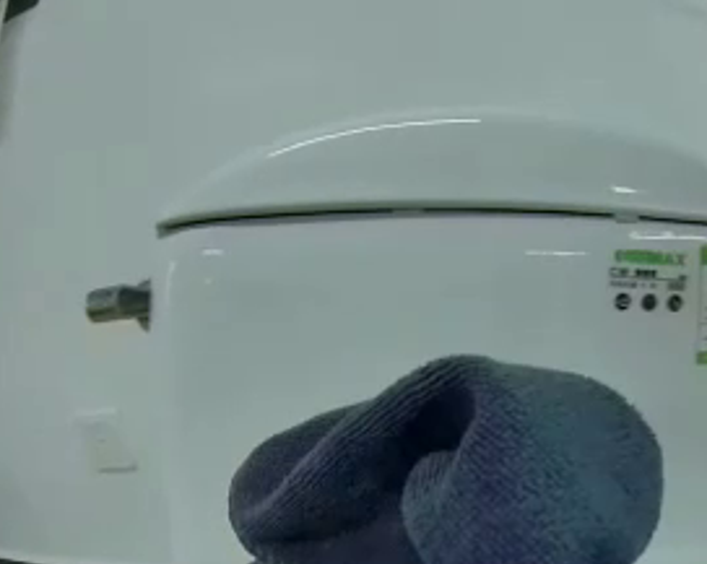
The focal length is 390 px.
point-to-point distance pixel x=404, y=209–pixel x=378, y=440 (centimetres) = 12.5
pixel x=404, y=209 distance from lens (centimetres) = 19.2
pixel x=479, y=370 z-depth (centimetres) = 8.3
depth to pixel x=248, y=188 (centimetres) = 20.1
